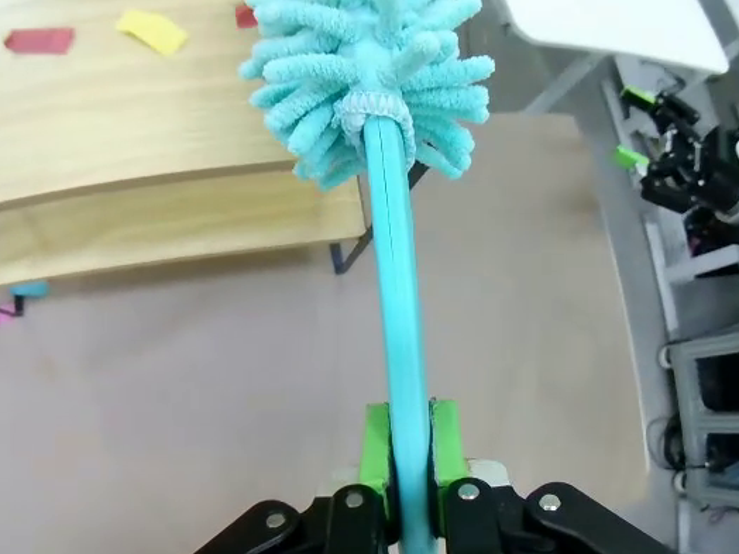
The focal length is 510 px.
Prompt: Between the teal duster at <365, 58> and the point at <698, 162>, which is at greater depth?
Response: the point at <698, 162>

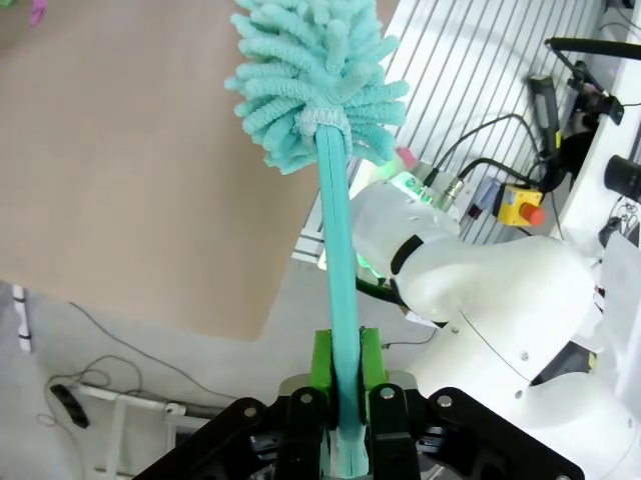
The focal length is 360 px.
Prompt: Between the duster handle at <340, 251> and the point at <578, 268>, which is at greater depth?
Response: the point at <578, 268>

